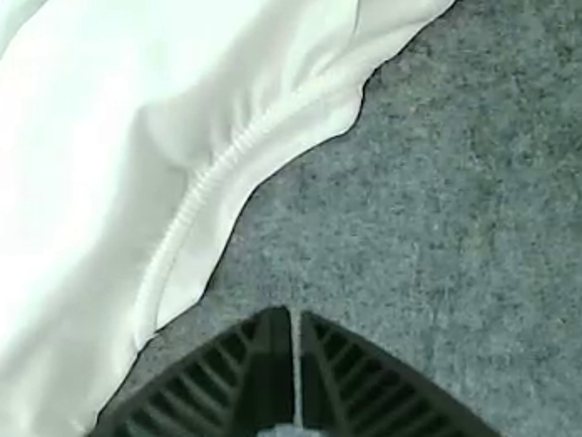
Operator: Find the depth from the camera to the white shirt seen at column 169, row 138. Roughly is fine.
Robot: about 28 cm
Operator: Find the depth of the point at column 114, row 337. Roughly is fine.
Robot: about 31 cm
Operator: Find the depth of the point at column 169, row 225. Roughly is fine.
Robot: about 30 cm
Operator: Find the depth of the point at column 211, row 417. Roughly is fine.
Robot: about 10 cm
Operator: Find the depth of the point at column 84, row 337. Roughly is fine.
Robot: about 30 cm
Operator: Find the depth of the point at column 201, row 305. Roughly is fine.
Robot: about 32 cm
